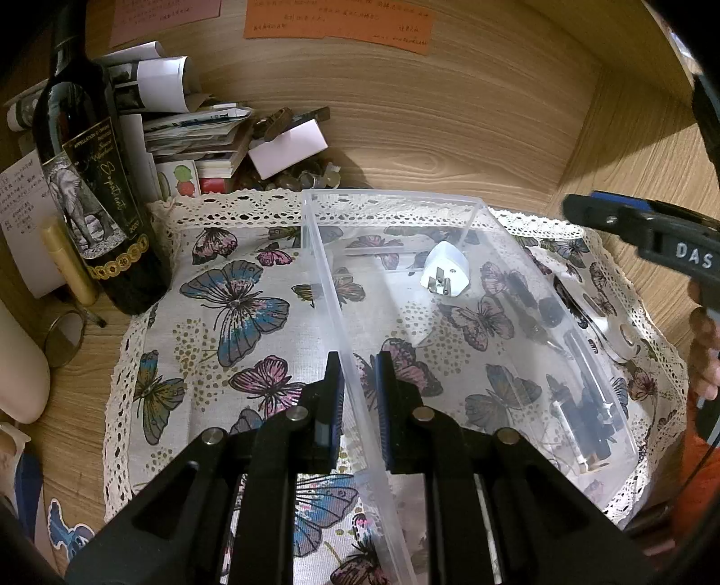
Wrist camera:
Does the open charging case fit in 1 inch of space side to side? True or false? open charging case not visible
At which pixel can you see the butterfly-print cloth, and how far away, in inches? column 234, row 315, 7.7 inches
